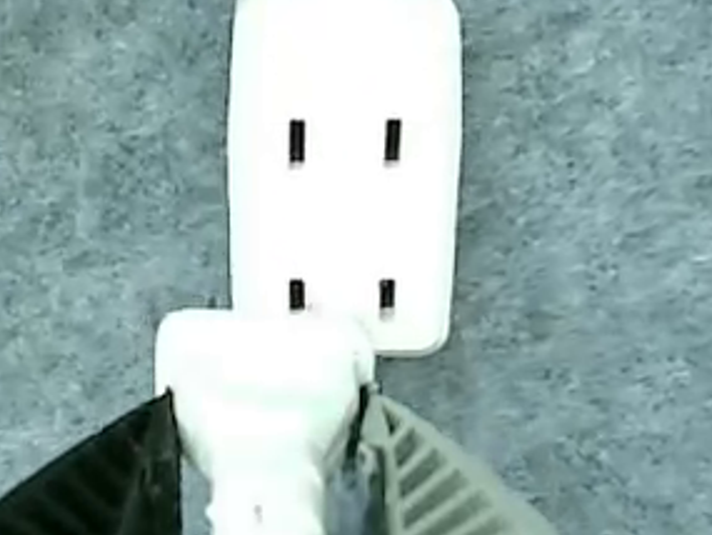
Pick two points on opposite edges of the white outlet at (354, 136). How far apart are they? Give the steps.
Actual span ~ 3.0 cm
Opposite edges: (228, 136), (460, 136)
Span in the image = 460 - 228 = 232 px
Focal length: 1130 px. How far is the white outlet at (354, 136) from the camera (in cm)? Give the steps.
Distance = focal length * actual span / span in the image = 1130 * 3.0 / 232 = 14.6 cm
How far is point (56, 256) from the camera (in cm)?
17.5
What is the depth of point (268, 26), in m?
0.140
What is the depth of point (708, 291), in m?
0.170
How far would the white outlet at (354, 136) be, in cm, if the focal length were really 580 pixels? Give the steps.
Distance = focal length * actual span / span in the image = 580 * 3.0 / 232 = 7.5 cm
